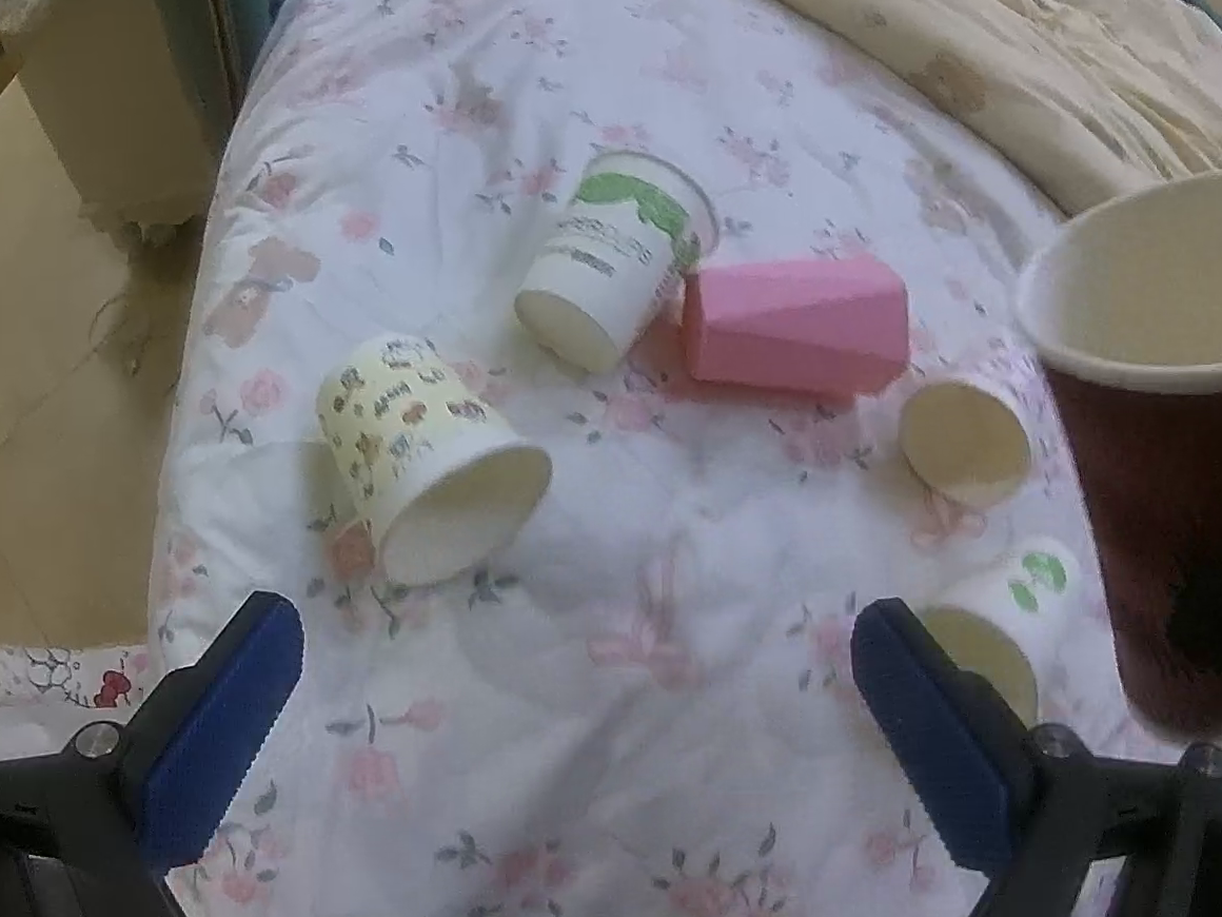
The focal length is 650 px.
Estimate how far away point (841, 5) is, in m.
0.46
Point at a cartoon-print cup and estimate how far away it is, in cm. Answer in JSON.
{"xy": [439, 477], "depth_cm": 18.9}
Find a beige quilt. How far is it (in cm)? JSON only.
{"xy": [1042, 31], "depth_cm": 47.8}
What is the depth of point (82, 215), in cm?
75.3
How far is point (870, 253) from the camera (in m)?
0.37
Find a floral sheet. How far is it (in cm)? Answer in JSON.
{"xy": [597, 787], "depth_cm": 20.6}
